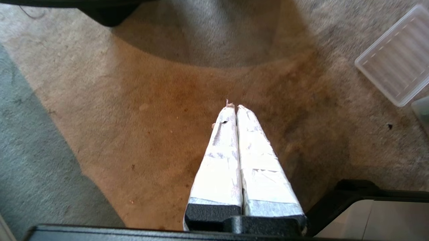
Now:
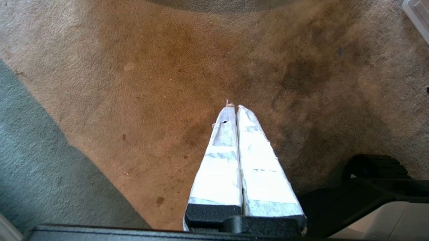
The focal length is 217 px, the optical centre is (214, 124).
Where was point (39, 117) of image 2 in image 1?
[60, 149]
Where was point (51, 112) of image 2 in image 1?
[71, 145]
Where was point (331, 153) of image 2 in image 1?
[318, 181]
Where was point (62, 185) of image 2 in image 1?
[68, 215]
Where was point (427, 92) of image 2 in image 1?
[389, 128]
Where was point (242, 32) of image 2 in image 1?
[236, 81]
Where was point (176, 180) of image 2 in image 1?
[178, 209]
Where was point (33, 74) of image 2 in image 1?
[63, 112]
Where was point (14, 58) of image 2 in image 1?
[50, 100]
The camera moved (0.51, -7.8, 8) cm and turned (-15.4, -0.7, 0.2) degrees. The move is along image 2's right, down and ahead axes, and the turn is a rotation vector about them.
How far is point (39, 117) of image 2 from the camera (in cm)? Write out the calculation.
Match in image 1: (60, 149)
Lens distortion: small
Without the rotation = (60, 149) rotated by (15.4, 0.7, -0.2) degrees = (63, 91)
Parallax in y = 91 − 117 = -26 px
Pixels from centre = 91 − 124 = -33 px
Depth = (focal length × move down − pixels from centre × move ahead) / parallax = (217 × (-7.8) − (-33) × 8) / (-26) = (-1692.6 − (-264)) / (-26) = -1428.6 / (-26) = 54.9 cm
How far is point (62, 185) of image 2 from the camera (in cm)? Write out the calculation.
Match in image 1: (68, 215)
Lens distortion: small
Without the rotation = (68, 215) rotated by (15.4, 0.7, -0.2) degrees = (82, 152)
Parallax in y = 152 − 185 = -33 px
Pixels from centre = 152 − 124 = 28 px
Depth = (focal length × move down − pixels from centre × move ahead) / parallax = (217 × (-7.8) − 28 × 8) / (-33) = (-1692.6 − 224) / (-33) = -1916.6 / (-33) = 58.1 cm
